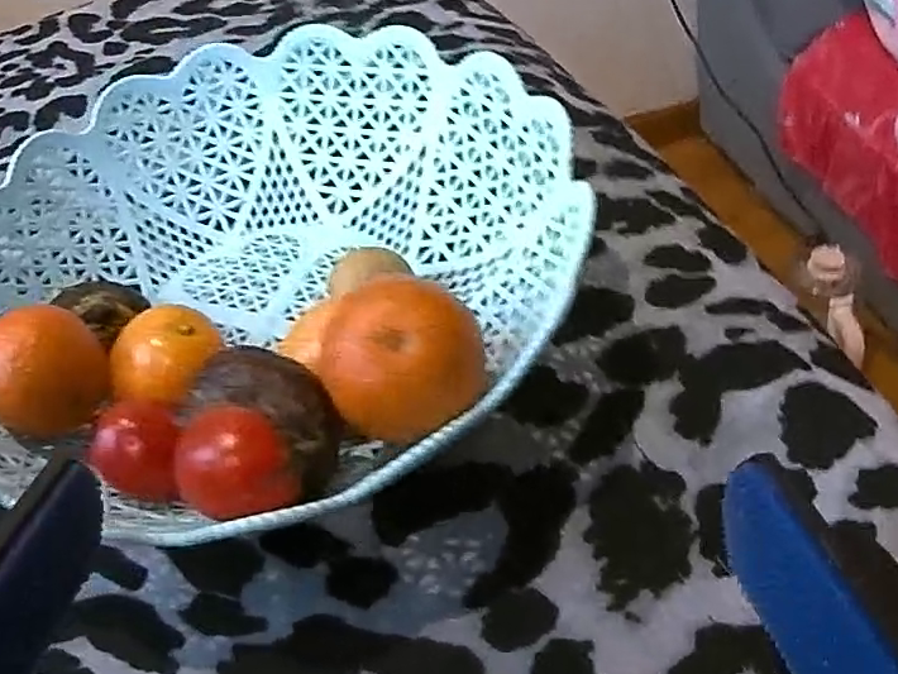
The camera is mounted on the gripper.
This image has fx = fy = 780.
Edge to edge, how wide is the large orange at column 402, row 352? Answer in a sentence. The width of the large orange at column 402, row 352 is 38 millimeters.
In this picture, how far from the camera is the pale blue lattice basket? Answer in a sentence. The camera sees the pale blue lattice basket at a depth of 309 millimeters.
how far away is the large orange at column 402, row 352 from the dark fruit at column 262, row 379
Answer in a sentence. The segment joining the dark fruit at column 262, row 379 and the large orange at column 402, row 352 has a length of 37 millimeters.
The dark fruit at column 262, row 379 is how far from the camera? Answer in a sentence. The depth at the dark fruit at column 262, row 379 is 184 millimeters.
